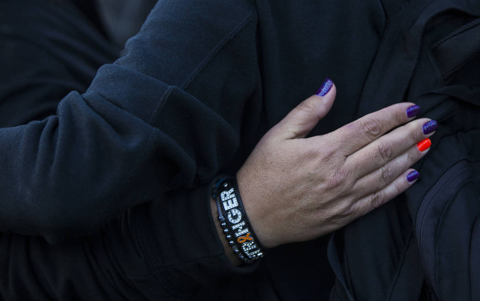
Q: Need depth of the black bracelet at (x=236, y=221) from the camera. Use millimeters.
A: about 493 millimeters
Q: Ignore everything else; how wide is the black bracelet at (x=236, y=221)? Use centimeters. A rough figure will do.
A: about 2 centimeters
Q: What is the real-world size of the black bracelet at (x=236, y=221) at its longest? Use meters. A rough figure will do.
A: about 0.07 meters
